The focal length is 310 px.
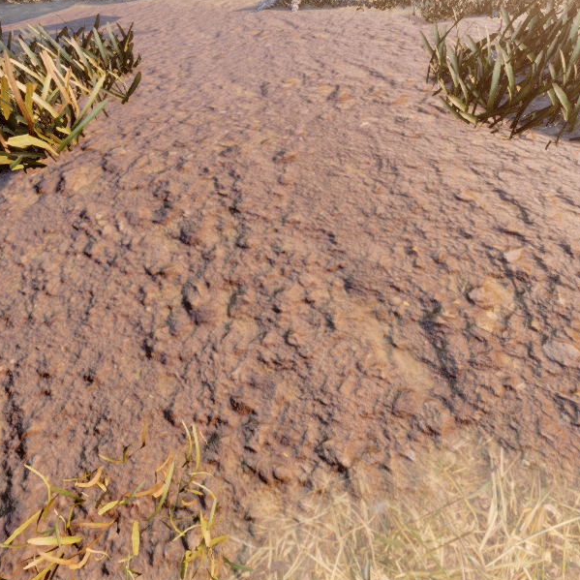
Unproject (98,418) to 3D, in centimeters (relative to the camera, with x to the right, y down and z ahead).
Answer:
(-134, 90, 214)

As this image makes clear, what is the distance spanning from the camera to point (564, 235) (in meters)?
2.73

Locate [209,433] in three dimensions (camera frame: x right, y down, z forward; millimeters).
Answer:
(-538, 959, 2057)

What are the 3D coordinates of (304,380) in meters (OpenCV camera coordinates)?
(0.10, 0.65, 2.22)

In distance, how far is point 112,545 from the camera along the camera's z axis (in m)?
1.72

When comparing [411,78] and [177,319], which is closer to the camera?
[177,319]

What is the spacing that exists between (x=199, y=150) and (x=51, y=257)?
6.77 ft

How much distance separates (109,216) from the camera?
3219 millimetres

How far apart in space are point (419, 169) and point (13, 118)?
15.7ft

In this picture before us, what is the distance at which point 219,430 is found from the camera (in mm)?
2063

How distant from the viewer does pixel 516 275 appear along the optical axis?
255 centimetres

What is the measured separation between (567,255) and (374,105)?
3325mm

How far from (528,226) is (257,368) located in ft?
8.88

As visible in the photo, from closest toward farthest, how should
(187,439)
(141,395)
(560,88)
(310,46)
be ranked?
(187,439) → (141,395) → (560,88) → (310,46)

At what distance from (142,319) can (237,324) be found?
0.81m

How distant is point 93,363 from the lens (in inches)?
93.4

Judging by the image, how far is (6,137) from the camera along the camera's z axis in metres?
3.41

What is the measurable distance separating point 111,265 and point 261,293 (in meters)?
1.48

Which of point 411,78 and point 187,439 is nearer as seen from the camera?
point 187,439

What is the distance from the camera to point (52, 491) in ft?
6.22

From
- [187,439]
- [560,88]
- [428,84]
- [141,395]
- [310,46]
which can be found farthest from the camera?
[310,46]

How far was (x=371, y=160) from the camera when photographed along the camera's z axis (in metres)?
3.58

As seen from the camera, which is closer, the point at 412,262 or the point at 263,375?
the point at 263,375
